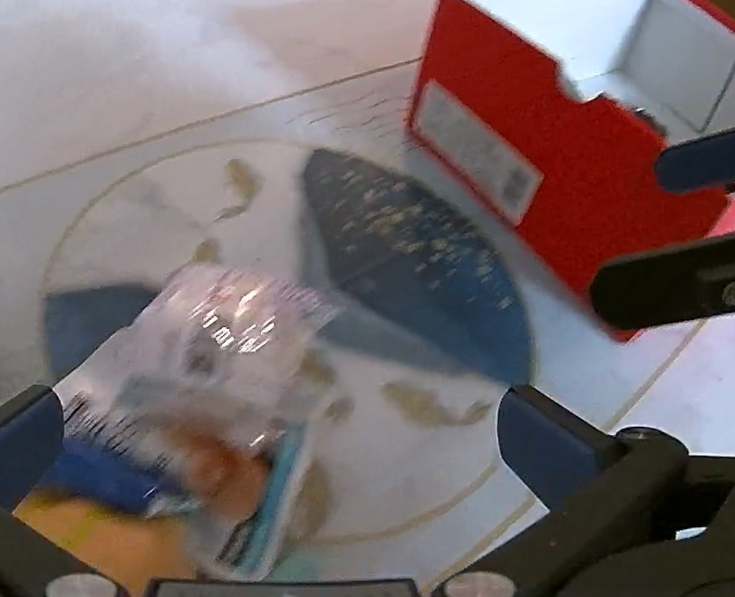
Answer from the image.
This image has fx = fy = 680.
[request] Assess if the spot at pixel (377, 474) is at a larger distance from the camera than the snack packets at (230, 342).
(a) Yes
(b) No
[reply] (a)
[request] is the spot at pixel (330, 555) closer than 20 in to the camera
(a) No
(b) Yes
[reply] (b)
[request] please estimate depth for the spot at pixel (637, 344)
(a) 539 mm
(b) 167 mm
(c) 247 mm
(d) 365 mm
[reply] (d)
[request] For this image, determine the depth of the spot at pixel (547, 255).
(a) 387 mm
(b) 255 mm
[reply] (a)
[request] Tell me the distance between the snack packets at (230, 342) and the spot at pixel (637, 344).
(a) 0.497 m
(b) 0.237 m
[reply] (b)
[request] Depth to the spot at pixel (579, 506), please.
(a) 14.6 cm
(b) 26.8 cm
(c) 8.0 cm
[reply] (c)
